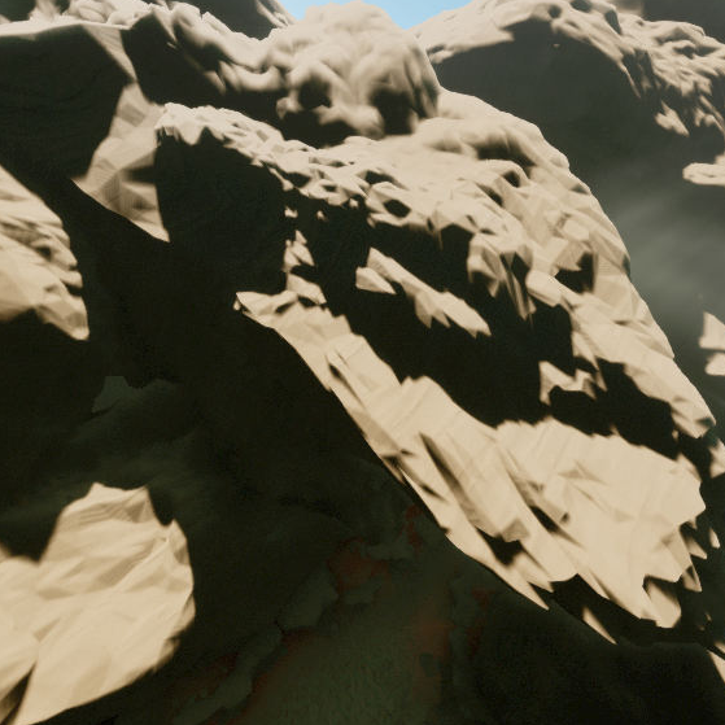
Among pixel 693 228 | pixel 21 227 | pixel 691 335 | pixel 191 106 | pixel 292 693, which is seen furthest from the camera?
pixel 693 228

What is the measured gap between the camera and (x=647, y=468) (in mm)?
14539

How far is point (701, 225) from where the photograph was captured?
52631mm

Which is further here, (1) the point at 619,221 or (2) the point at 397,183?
(1) the point at 619,221

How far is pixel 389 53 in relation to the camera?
77.9 feet

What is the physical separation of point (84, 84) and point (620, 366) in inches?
1014

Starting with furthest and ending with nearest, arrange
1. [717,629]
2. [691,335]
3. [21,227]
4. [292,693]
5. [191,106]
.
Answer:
1. [691,335]
2. [191,106]
3. [292,693]
4. [21,227]
5. [717,629]

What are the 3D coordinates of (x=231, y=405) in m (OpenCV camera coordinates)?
(-5.99, 1.99, 19.12)

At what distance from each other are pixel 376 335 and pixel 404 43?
1878cm

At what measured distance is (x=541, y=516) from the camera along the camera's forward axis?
503 inches

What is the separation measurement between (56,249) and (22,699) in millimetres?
14498

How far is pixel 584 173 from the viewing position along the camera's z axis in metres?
55.7

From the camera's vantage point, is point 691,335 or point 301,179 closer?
point 301,179

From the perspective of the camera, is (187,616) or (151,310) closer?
(187,616)

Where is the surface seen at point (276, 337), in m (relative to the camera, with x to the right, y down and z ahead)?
(-3.44, -0.97, 16.89)

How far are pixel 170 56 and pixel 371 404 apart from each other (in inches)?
818

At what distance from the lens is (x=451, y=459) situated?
43.0 ft

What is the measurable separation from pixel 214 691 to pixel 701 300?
61304 mm

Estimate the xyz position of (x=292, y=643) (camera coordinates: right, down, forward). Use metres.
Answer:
(-3.44, 13.92, 20.11)

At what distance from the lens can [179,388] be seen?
19.3 metres

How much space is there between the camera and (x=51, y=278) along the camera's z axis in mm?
15418

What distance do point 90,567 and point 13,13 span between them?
3358 centimetres

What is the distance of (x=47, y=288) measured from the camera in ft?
49.6
